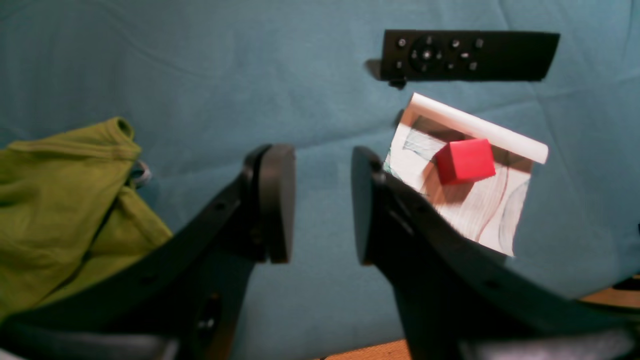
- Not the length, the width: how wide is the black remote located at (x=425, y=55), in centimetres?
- 4.0 centimetres
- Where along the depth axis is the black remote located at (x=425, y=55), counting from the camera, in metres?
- 0.240 metres
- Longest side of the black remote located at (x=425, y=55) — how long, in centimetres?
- 15.3 centimetres
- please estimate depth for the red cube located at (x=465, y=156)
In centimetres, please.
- 21.0 centimetres
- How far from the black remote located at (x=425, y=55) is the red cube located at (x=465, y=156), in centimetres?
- 9.8 centimetres
